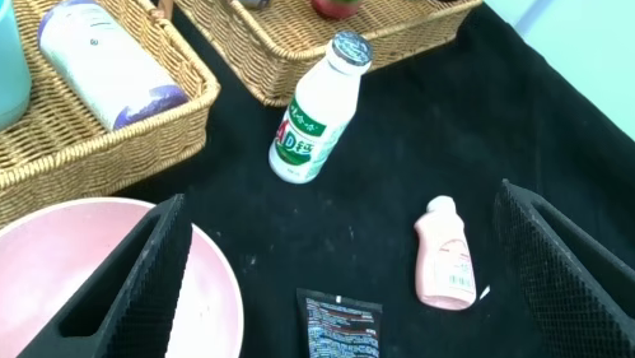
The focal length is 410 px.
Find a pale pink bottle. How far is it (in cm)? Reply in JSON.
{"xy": [446, 279], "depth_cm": 35.8}
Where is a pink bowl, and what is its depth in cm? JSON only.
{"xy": [20, 274], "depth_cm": 23.7}
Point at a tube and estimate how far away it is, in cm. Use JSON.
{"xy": [340, 319], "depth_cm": 32.3}
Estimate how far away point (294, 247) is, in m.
0.353
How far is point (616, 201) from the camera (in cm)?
55.7
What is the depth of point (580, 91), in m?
0.700
